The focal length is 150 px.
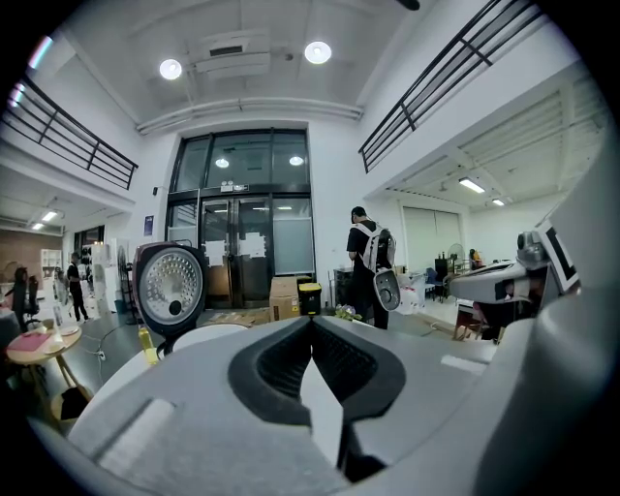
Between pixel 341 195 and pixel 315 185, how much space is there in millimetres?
612

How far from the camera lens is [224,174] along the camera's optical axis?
3025 mm

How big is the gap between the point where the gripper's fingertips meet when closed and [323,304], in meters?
3.014

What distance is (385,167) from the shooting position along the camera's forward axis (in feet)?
7.499

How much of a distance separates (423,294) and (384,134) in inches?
138.38

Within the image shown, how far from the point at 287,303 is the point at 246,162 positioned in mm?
3305

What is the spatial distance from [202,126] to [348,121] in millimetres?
3853

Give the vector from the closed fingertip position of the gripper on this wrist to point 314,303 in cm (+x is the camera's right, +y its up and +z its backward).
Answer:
(10.5, -99.5, -243.3)

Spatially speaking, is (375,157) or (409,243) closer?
(375,157)

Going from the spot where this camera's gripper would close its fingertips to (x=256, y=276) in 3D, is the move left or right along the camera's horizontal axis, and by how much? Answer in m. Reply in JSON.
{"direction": "left", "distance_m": 1.108}

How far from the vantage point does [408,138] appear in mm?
1651

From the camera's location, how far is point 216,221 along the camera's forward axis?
287.7 cm

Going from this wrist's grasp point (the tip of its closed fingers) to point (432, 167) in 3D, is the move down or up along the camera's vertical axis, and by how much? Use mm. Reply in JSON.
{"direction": "up", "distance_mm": 1476}

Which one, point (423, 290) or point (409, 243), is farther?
point (409, 243)

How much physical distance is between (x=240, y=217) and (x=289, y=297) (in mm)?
1997

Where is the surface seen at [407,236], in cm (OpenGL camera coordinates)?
(254.2, 23.3, -333.3)

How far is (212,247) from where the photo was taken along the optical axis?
2.836 m

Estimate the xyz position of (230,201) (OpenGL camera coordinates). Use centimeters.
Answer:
(-172.5, 99.6, -294.5)

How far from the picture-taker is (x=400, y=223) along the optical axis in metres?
3.293

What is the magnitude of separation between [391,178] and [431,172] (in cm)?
99.6

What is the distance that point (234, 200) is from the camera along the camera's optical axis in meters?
2.963

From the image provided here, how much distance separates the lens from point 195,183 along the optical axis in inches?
113.66

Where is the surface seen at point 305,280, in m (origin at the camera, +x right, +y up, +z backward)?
(-0.056, -0.769, -3.199)

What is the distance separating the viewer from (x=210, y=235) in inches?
111.90
